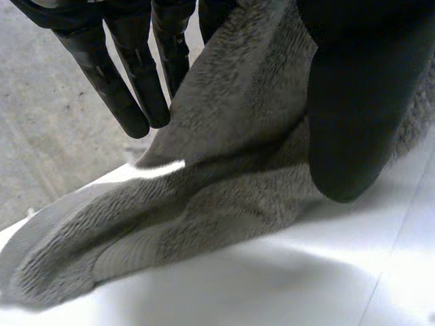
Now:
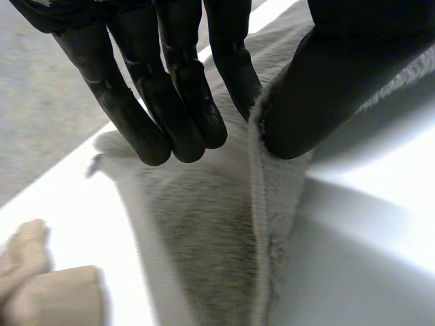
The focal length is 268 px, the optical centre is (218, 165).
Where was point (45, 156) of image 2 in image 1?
out of view
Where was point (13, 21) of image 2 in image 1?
out of view
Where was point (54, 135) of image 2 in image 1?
out of view
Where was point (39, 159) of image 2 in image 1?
out of view
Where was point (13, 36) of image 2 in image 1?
out of view
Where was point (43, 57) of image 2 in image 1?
out of view
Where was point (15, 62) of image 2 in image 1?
out of view
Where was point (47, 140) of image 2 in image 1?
out of view
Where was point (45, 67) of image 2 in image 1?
out of view
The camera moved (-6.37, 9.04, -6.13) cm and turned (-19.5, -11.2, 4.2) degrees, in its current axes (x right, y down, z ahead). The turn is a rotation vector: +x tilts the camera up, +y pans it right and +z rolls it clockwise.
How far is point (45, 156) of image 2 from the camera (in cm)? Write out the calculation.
Same point in image 1: out of view, so can't triangulate
Depth by eye ≈ 53.6 cm
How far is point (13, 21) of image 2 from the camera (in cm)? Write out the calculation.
Same point in image 1: out of view, so can't triangulate
Depth by eye ≈ 46.6 cm
